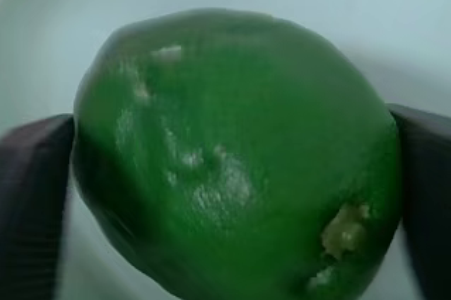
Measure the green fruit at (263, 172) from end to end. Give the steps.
True size ≈ 5.9 cm
Edge pixels: (79, 89), (395, 232)
Size in the image = sqrt((395 - 79)^2 + (232 - 89)^2) = 347 px
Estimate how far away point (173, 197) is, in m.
0.084
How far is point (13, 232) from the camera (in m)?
0.068
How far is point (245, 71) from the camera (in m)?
0.087
